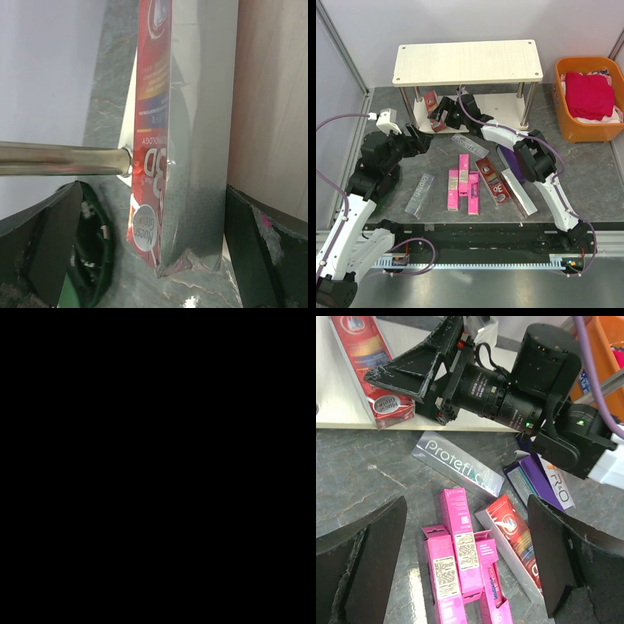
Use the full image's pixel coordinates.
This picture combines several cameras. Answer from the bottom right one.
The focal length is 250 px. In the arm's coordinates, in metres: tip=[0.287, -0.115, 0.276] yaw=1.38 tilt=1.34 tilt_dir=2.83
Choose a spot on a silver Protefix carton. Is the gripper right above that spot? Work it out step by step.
Silver Protefix carton: pixel (456, 465)
Going straight down, the gripper lands at: (383, 552)
Error right in the image ≈ 0.094 m
Error up in the image ≈ 0.143 m
Image right, in the arm's axes = (cos(yaw), sin(yaw)) = (cos(1.38), sin(1.38)) = (0.190, 0.982)
Image up, in the arm's axes = (-sin(yaw), cos(yaw)) = (-0.982, 0.190)
Move = error right × image right + error up × image up = 0.094 × (0.190, 0.982) + 0.143 × (-0.982, 0.190) = (-0.123, 0.119) m
Goal = tip + move = (0.287, -0.115) + (-0.123, 0.119) = (0.164, 0.004) m
Distance to move = √((-0.123)² + 0.119²) = 0.171 m
Lined up (within 0.02 m)? 0.171 ≥ 0.02, so no
